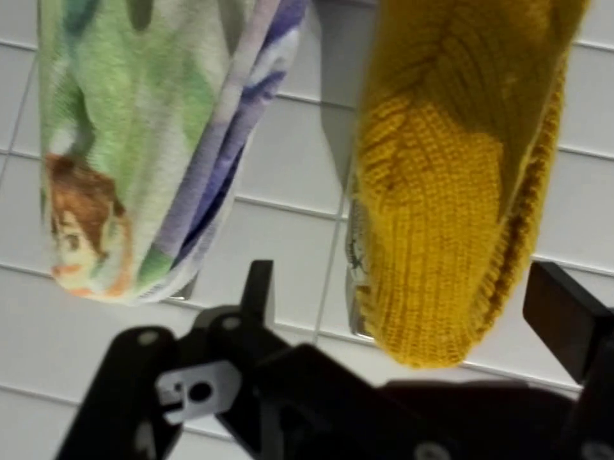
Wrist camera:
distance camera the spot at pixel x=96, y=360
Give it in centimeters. The depth is 30.4 centimeters.
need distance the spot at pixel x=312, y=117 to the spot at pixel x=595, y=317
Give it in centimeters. My estimate is 22.3 centimeters.
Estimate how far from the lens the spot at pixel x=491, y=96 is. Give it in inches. About 5.9 inches.
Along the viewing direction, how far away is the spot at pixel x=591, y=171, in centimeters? Maybe 29.8 centimeters.
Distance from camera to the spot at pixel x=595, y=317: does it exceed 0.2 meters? No
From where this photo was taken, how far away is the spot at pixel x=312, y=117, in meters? Close to 0.310 meters.
